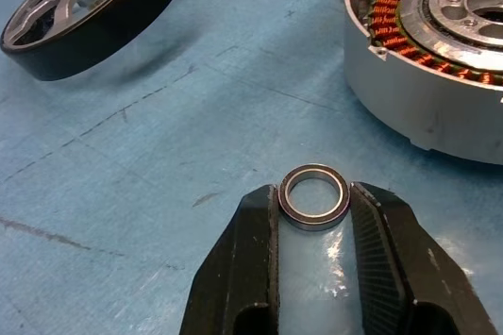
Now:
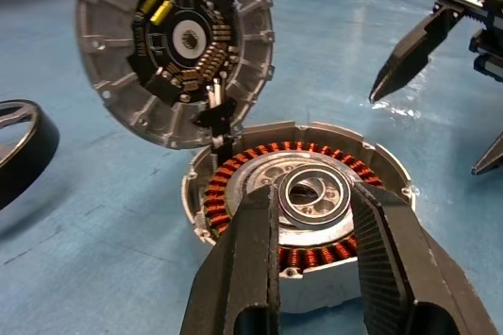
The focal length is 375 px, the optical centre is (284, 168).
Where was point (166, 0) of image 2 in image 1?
out of view
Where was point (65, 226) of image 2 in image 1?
[198, 66]
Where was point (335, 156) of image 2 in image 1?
out of view
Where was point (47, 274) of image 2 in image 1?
[185, 110]
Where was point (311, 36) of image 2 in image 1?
out of view
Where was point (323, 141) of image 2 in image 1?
out of view
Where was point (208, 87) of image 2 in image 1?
out of view
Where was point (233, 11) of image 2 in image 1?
out of view
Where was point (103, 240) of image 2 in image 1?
[240, 80]
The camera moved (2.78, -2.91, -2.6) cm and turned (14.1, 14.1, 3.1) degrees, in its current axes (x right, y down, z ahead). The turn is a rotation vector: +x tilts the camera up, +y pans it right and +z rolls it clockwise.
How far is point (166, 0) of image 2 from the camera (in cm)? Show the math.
Match in image 1: out of view, so can't triangulate
Estimated depth ≈ 14.4 cm
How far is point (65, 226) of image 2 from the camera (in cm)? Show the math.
Match in image 1: (198, 66)
Lens distortion: small
With the camera's turn undone = (198, 66) rotated by (-14.1, -14.1, -3.1) degrees = (94, 164)
Disparity in y = 164 - 226 = -62 px
Pixels from centre = 164 - 168 = -4 px
Depth = (focal length * move down - pixels from centre * move ahead) / disparity = (375 * (-2.91) - (-4) * (-2.6)) / (-62) = (-1091.25 - 10.4) / (-62) = -1101.65 / (-62) = 17.8 cm
